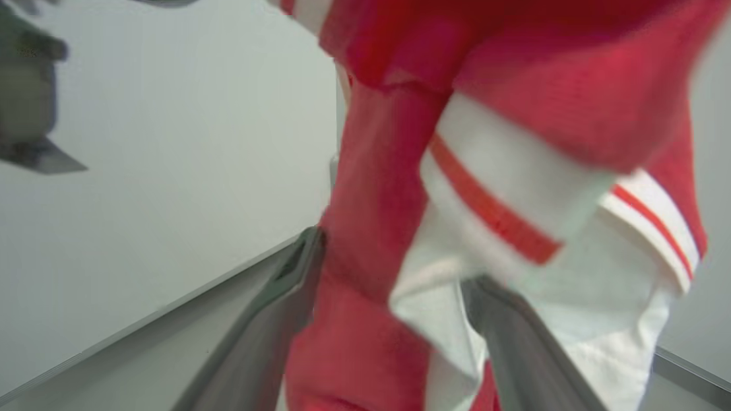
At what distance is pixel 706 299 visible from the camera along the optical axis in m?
0.465

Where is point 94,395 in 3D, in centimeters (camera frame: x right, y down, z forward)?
(-44.7, 31.4, 52.4)

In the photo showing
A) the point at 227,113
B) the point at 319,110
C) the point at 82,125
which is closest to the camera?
the point at 82,125

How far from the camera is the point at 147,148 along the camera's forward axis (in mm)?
466

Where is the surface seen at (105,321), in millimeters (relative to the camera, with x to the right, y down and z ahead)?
(-416, 186, 517)

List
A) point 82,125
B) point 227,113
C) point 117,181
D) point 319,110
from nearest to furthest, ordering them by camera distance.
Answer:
point 82,125 < point 117,181 < point 227,113 < point 319,110

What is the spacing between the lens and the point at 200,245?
59.5 centimetres

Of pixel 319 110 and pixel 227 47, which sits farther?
pixel 319 110

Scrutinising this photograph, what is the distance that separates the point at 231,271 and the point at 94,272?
23.3 centimetres

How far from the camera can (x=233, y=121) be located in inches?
21.55

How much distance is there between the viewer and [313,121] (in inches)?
26.51

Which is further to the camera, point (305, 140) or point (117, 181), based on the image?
point (305, 140)

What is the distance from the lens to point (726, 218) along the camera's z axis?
16.50 inches

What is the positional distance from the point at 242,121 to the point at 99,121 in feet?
0.649

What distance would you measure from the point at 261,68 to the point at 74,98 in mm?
257

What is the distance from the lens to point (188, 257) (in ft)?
1.917

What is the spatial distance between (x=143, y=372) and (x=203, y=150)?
1.326ft

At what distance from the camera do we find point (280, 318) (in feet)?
0.258

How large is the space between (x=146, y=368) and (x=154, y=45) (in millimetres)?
530

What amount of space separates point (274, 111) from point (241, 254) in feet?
0.980

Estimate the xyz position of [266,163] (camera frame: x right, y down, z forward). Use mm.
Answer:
(-188, -81, 629)

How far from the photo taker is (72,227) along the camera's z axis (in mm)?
434
